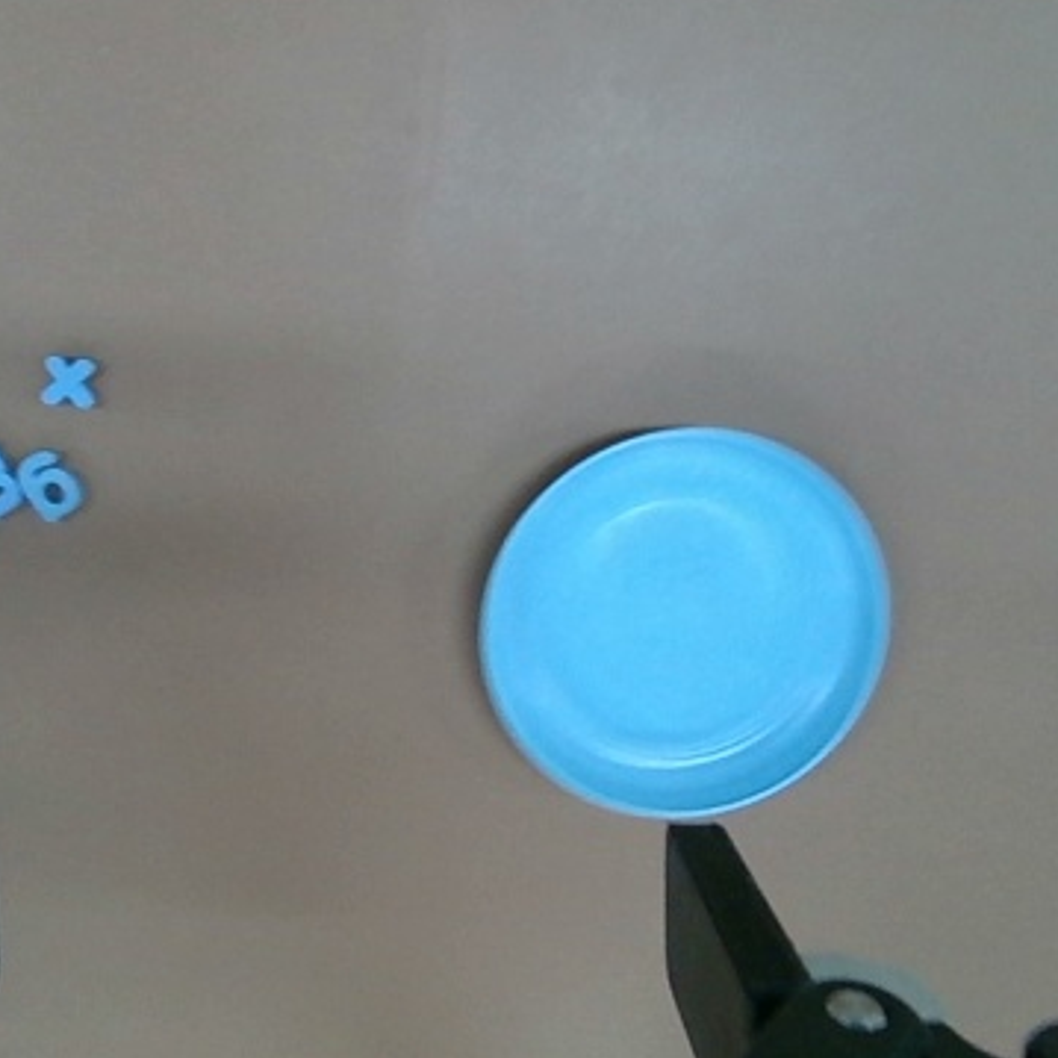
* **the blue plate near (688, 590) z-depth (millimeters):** 575
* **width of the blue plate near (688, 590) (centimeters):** 20.1
